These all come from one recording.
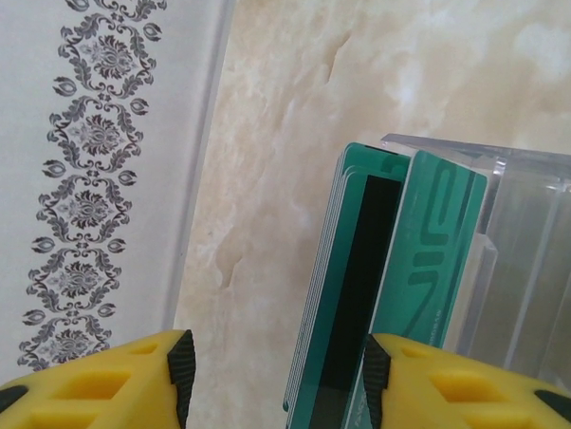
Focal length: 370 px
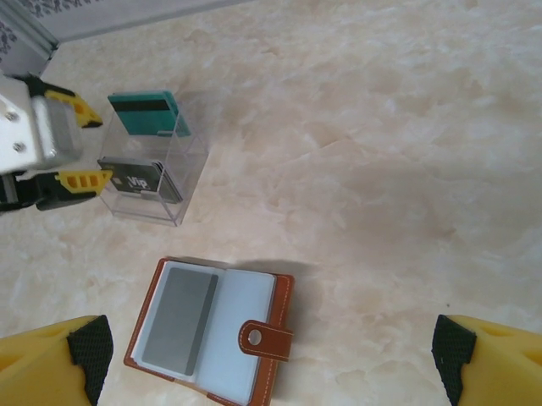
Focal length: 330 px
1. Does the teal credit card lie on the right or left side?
left
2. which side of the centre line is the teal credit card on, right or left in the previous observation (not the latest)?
right
